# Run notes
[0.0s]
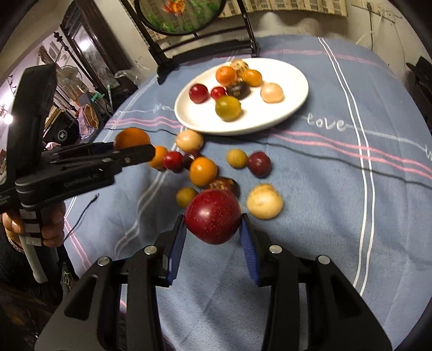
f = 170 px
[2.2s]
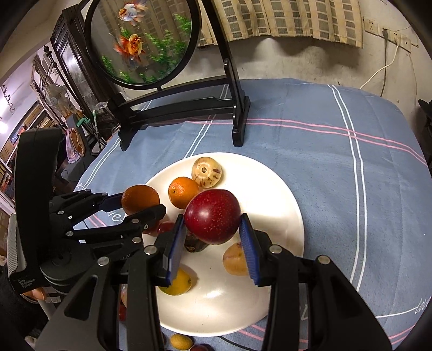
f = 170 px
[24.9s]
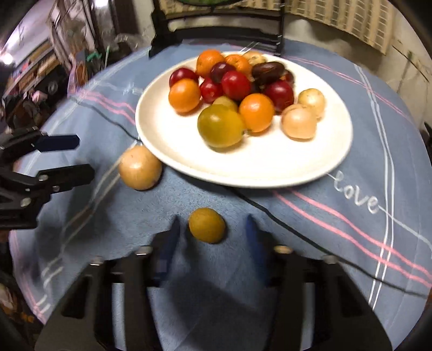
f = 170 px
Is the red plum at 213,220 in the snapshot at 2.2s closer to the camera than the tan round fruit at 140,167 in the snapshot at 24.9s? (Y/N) Y
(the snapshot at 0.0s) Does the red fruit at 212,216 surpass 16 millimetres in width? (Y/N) Y
